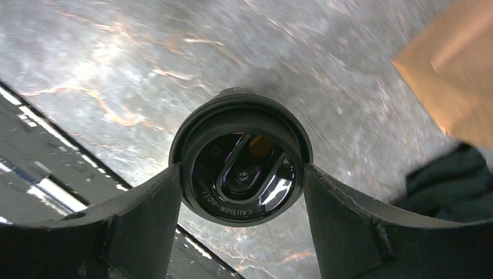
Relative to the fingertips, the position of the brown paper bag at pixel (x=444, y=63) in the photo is higher.
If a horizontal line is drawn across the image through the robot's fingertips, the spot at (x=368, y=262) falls below it.
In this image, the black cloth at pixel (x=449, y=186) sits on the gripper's right.
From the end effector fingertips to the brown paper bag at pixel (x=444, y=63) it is 0.20 m.
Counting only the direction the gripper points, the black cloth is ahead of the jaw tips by 0.06 m.
